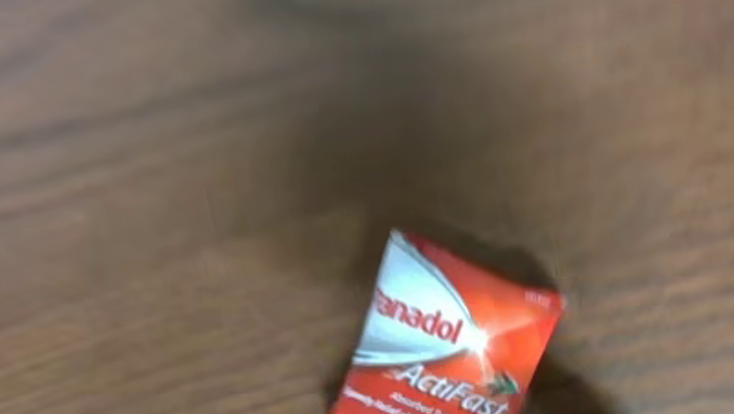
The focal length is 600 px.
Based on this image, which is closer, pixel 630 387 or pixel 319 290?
pixel 630 387

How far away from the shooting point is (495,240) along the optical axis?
0.818 feet

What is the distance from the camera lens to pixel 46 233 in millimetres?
307

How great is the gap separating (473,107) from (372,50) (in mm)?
56

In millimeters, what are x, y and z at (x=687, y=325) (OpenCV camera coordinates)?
(128, 47, 222)

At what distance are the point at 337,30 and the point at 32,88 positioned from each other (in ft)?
0.53

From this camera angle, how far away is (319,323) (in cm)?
26.0

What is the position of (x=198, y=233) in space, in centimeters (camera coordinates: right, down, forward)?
(-7.6, 1.3, 28.6)

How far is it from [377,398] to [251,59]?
0.581ft

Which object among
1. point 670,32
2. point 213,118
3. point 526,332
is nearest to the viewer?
point 526,332

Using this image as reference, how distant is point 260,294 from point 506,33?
0.16 meters

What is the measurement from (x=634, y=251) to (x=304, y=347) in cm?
14.6

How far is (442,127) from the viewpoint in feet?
0.88

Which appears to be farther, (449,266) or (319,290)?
(319,290)

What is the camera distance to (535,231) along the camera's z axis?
246 millimetres

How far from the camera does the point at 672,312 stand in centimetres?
22.4

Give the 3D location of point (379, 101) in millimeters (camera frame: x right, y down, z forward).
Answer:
(7, -48, 279)

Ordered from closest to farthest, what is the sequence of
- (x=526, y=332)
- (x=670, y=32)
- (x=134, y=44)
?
(x=526, y=332) → (x=670, y=32) → (x=134, y=44)

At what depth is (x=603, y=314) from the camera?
0.23 m

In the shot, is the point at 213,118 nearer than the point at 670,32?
No

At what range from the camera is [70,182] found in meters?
0.31

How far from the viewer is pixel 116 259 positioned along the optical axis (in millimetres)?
293
